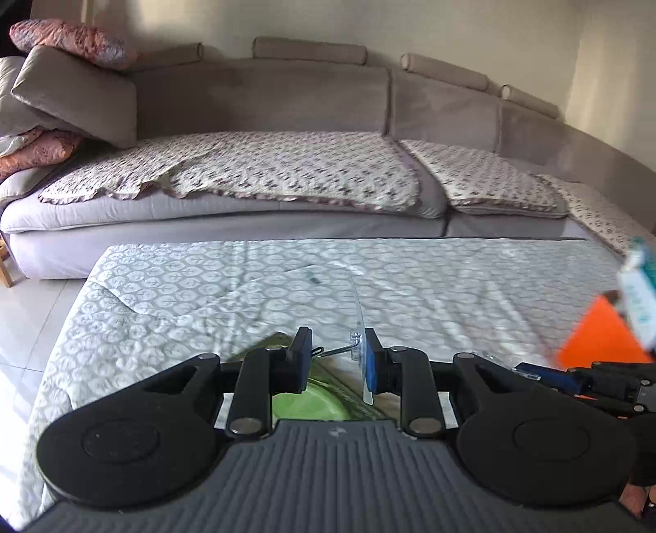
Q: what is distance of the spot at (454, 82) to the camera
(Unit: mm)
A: 1156
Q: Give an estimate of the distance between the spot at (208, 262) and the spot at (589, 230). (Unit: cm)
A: 116.1
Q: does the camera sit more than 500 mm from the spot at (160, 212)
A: yes
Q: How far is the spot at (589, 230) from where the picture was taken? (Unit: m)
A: 0.819
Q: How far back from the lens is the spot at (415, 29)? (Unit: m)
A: 1.020
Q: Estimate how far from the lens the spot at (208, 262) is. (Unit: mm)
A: 343
